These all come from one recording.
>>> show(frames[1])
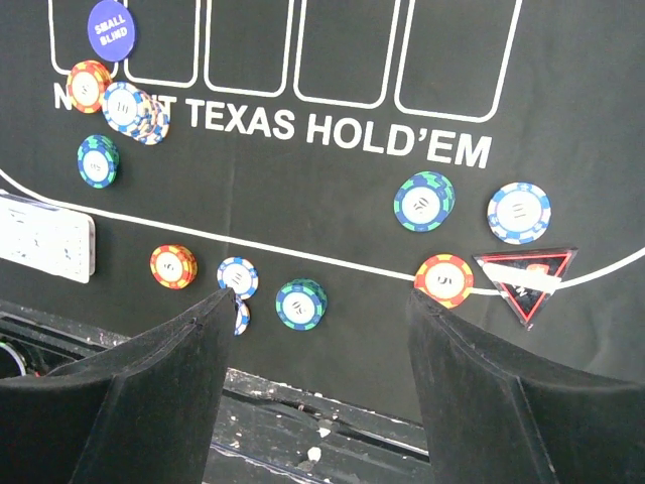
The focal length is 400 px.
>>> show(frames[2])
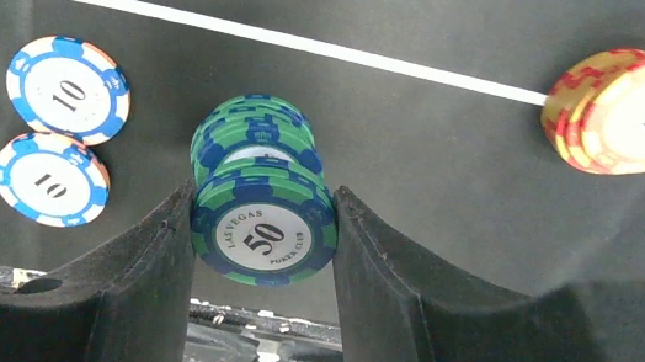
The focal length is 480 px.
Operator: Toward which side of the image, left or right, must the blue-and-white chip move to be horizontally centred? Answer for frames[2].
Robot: right
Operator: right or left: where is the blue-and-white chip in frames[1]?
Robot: right
